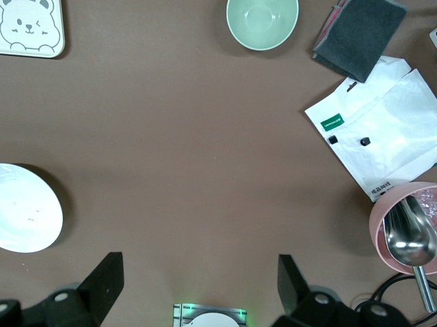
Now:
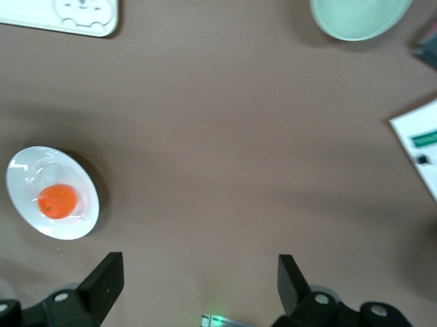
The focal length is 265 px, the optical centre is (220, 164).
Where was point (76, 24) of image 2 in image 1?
[25, 48]
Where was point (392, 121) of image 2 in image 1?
[306, 111]
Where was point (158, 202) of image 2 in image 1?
[120, 204]
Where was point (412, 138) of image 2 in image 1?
[321, 123]
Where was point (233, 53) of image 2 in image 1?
[171, 65]
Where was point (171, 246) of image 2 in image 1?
[136, 244]
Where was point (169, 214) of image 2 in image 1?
[131, 213]
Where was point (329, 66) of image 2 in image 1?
[251, 71]
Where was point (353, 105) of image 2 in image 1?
[274, 101]
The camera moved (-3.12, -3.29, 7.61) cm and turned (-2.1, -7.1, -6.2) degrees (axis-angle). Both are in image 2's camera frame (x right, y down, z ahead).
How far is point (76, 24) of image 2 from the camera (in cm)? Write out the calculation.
In image 1: (25, 48)
Lens distortion: small
Without the rotation = (25, 48) rotated by (2.1, 7.1, 6.2) degrees = (82, 28)
Parallax in x = 82 − 76 = 6 px, too small to triangulate
Depth by eye ≈ 47.2 cm
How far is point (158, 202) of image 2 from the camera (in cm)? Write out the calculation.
In image 1: (120, 204)
Lens distortion: small
Without the rotation = (120, 204) rotated by (2.1, 7.1, 6.2) degrees = (153, 184)
Parallax in y = 184 − 202 = -18 px
Pixels from centre = 184 − 164 = 20 px
Depth = (focal length × move down − pixels from centre × move ahead) ÷ parallax = (265 × (-3.29) − 20 × 7.61) ÷ (-18) = (-871.85 − 152.2) ÷ (-18) = -1024.05 ÷ (-18) = 56.9 cm
